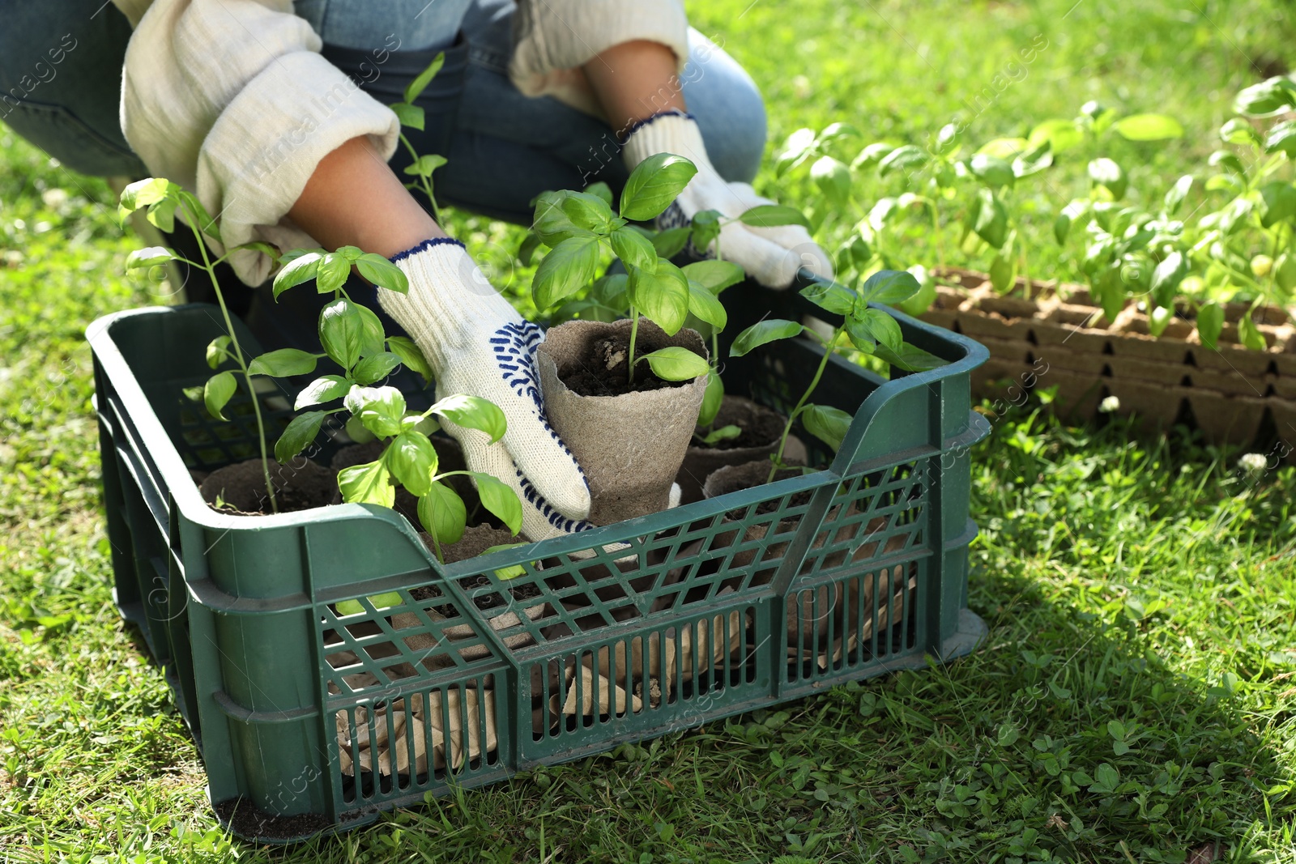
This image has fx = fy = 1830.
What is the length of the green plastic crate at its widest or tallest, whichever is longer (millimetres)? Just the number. 514
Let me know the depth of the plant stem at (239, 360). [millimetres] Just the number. 1212
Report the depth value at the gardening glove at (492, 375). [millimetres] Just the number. 1130
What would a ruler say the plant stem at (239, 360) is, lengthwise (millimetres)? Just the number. 208
